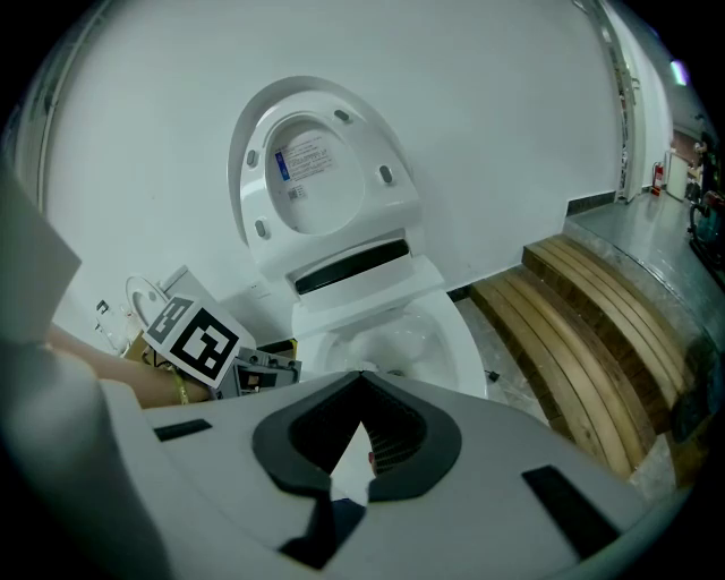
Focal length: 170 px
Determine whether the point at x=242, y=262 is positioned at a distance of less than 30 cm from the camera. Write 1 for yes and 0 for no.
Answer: 0
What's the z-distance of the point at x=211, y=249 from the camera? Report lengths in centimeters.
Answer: 55.6
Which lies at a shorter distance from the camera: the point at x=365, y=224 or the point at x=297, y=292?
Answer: point at x=365, y=224
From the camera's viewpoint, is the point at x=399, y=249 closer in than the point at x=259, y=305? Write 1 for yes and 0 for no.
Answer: 1
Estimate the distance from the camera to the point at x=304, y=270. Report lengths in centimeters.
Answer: 41.2
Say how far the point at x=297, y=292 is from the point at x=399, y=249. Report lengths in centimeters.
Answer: 28.0
